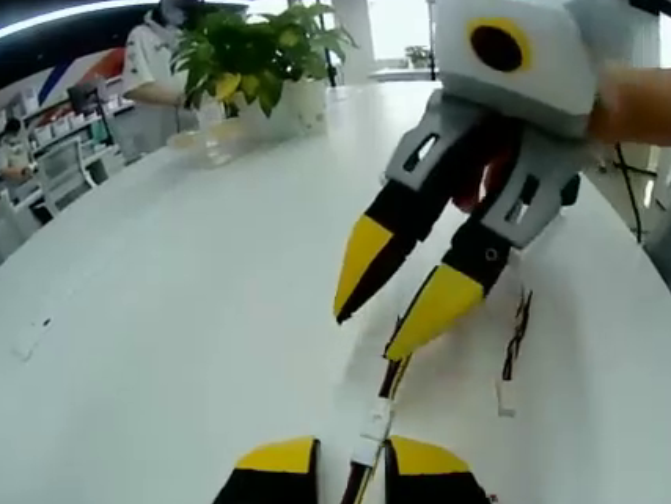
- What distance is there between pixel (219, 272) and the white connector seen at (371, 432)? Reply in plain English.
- Straight-line distance, pixel (219, 272) to the white connector seen at (371, 432): 7.8 inches.
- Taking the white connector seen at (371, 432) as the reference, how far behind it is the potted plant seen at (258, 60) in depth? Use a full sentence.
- The range offset of the potted plant seen at (258, 60) beyond the white connector seen at (371, 432) is 16.0 inches.
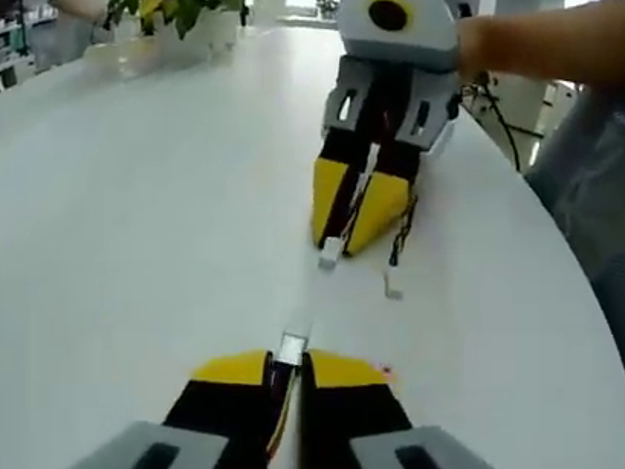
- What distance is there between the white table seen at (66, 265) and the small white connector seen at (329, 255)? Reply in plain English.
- Straight-line distance, the white table seen at (66, 265) to the small white connector seen at (329, 255): 6.2 inches.
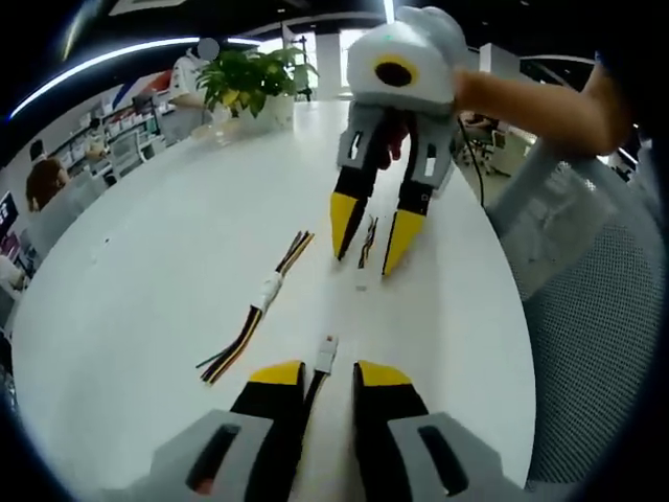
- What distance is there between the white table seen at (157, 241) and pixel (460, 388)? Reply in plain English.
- Straight-line distance, the white table seen at (157, 241) to pixel (460, 388): 14.2 inches.
